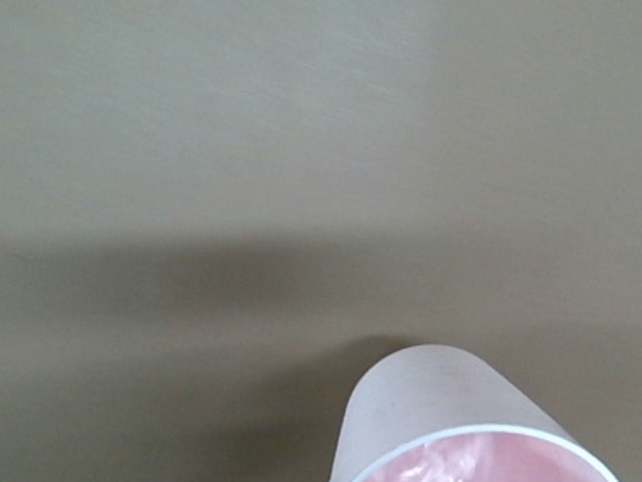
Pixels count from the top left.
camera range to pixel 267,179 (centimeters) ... 25.6
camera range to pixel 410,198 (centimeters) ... 26.2
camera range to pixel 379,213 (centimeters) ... 26.2
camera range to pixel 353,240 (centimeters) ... 26.2
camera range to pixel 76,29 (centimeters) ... 24.2
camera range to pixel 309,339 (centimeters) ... 26.5
